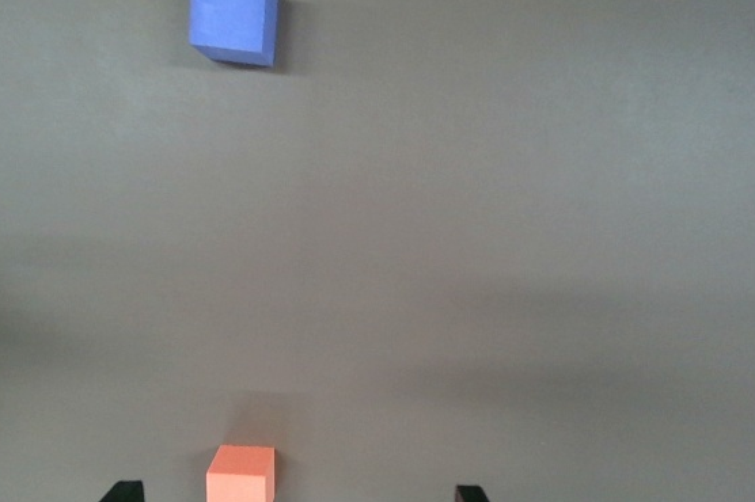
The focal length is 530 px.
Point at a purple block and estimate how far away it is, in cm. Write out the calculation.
Pixel: (230, 18)
Edge pixels: (190, 19), (276, 21)
Apparent size = √((276 − 190)² + (21 − 19)²) = 86 px
Actual size ≈ 7.1 cm
Distance from the camera = focal length × actual size ÷ apparent size = 530 × 7.1 ÷ 86 = 43.8 cm
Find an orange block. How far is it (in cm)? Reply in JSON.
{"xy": [239, 486], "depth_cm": 53.1}
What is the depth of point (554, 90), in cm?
48.1
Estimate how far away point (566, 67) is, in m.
0.48
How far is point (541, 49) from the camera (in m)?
0.47
